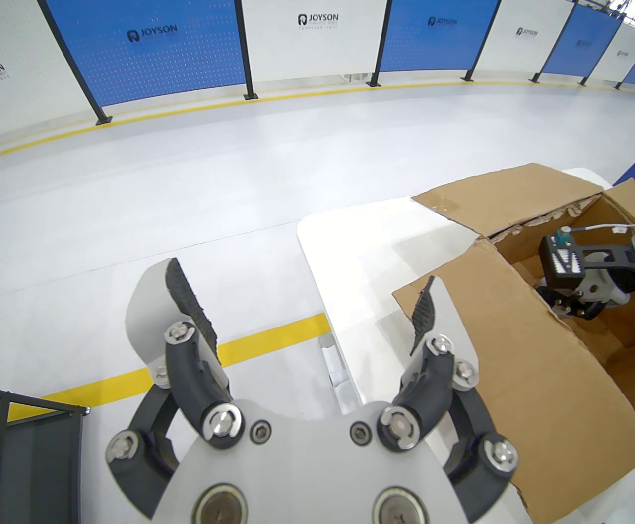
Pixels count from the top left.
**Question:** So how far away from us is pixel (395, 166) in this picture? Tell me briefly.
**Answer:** Looking through the camera, pixel (395, 166) is about 1.8 m away.

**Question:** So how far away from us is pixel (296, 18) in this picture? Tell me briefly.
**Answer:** Looking through the camera, pixel (296, 18) is about 2.0 m away.

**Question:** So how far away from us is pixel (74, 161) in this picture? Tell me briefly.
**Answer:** Looking through the camera, pixel (74, 161) is about 1.7 m away.

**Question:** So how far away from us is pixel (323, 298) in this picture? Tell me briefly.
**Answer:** Looking through the camera, pixel (323, 298) is about 0.4 m away.

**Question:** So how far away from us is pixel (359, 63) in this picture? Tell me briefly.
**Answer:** Looking through the camera, pixel (359, 63) is about 2.5 m away.

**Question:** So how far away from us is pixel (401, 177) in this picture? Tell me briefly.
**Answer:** Looking through the camera, pixel (401, 177) is about 1.7 m away.

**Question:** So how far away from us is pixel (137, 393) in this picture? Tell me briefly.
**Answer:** Seen from the camera, pixel (137, 393) lies at a depth of 0.9 m.

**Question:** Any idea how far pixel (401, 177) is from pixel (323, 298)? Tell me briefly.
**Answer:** Going straight from pixel (401, 177) to pixel (323, 298) covers 1.6 m.

